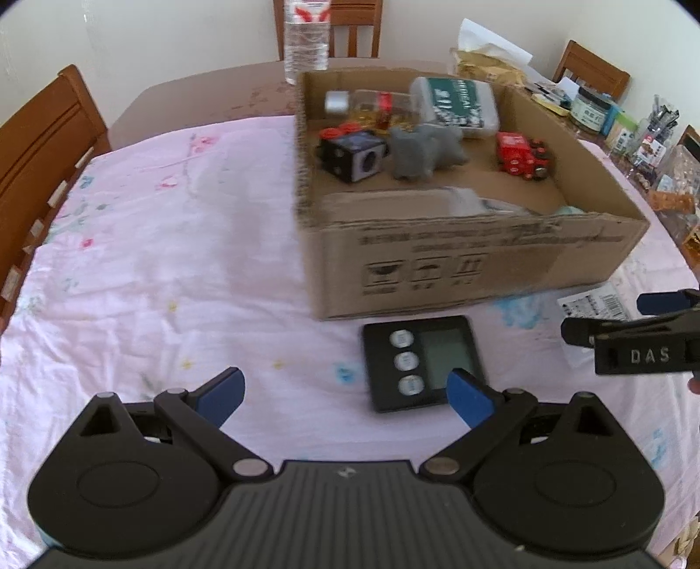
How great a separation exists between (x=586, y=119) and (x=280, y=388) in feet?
2.134

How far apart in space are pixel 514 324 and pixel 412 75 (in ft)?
0.882

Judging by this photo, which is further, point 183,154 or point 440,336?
point 183,154

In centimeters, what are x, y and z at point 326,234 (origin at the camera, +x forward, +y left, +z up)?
(13.2, 0.8, 2.5)

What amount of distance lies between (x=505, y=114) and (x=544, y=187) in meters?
0.130

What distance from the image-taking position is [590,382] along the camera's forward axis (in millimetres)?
172

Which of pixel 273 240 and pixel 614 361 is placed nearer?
pixel 614 361

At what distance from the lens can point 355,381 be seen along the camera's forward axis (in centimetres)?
17.4

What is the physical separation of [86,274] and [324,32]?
42.5cm

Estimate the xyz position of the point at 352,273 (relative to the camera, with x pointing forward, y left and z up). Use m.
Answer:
(0.157, -0.003, 0.010)

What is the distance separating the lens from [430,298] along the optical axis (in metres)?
0.187

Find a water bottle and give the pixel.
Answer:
(306, 39)

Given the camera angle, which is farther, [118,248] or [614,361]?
[118,248]

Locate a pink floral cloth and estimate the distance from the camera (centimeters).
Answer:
(166,244), 21.9 centimeters

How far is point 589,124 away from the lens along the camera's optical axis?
0.412 m

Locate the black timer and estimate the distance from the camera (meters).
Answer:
[422, 362], 0.173 meters

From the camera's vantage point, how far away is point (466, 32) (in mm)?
385

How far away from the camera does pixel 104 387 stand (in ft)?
0.505

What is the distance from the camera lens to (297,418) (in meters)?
0.160

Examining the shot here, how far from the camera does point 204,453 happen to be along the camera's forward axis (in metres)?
0.064
